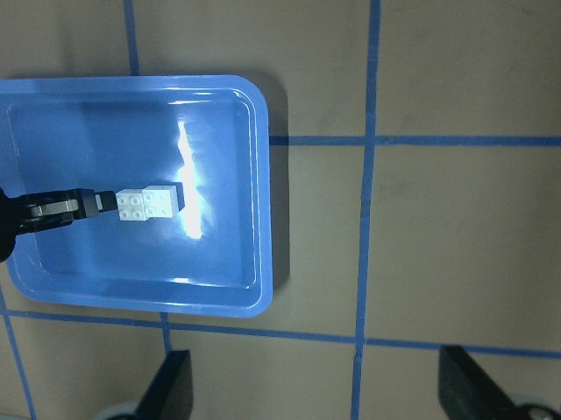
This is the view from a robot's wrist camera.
(1) What is the distance between the camera and the spot at pixel (238,353)?
1. 89.4cm
2. 30.0cm
3. 51.8cm
Solution: 3
(2) What's the camera depth reading for the spot at pixel (508,367)?
1. 46.3cm
2. 15.1cm
3. 26.4cm
Solution: 1
(3) From the camera's point of view, is the spot at pixel (277,328) more than 70cm away?
1. No
2. Yes
Solution: 1
